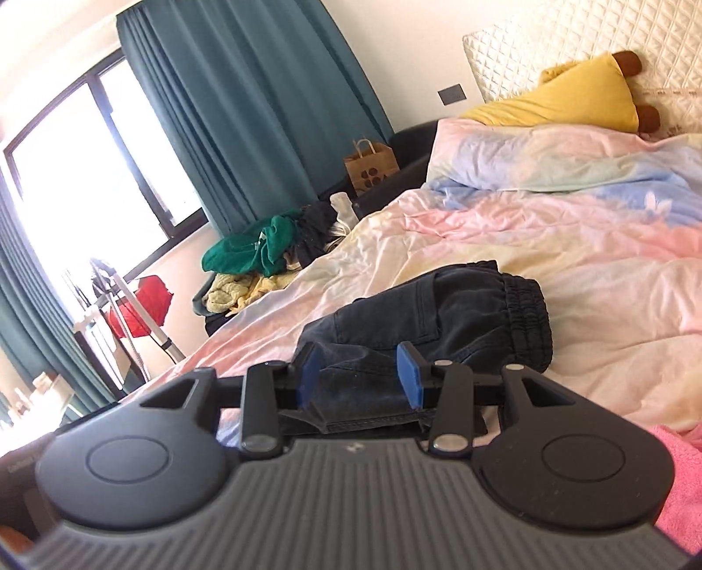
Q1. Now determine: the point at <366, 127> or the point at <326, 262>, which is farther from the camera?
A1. the point at <366, 127>

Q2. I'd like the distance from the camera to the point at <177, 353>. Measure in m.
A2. 1.29m

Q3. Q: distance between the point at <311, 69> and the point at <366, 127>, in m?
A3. 0.55m

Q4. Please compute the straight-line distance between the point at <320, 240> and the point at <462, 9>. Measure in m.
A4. 1.27m

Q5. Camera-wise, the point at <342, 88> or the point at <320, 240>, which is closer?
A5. the point at <320, 240>

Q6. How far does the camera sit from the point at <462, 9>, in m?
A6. 1.02m

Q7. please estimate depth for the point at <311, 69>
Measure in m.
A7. 1.80m

